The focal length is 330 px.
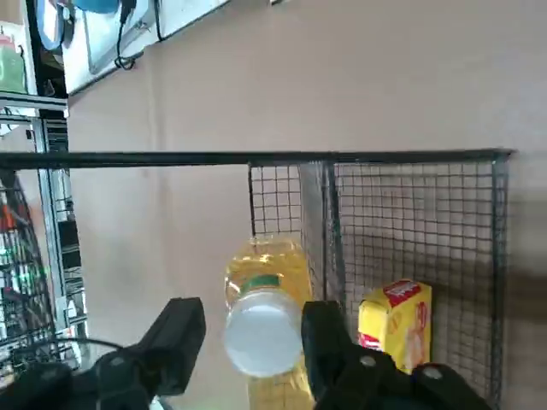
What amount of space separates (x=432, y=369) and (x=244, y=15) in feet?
1.90

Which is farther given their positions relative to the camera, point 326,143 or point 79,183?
point 79,183

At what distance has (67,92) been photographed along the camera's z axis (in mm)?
1252

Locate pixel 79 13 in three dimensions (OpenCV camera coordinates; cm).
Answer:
(-64.5, -64.3, 107.8)

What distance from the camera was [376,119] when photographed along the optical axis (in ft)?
1.30

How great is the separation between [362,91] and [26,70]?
215.4 centimetres

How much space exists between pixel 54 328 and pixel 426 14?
2409 millimetres

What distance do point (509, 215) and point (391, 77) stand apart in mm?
194

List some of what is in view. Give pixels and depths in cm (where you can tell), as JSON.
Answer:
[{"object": "yellow box", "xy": [396, 315], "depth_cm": 31.6}, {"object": "bottle", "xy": [261, 333]}]

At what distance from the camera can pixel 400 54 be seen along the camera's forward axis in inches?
14.53

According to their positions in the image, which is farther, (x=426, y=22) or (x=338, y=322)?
(x=426, y=22)

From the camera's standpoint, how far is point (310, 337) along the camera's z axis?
114mm

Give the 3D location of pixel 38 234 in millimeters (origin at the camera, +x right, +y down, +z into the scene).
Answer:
(-1414, 154, 1946)

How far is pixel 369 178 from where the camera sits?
1.346ft

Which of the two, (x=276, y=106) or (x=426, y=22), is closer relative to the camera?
(x=426, y=22)

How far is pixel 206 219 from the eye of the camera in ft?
2.22

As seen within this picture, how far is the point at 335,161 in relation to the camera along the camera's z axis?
0.570 feet

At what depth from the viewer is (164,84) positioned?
73.6cm
